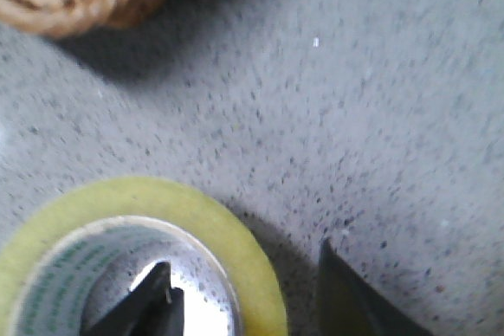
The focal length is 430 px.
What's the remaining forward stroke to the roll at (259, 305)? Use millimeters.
It's 20 mm.

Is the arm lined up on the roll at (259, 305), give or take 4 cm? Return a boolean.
True

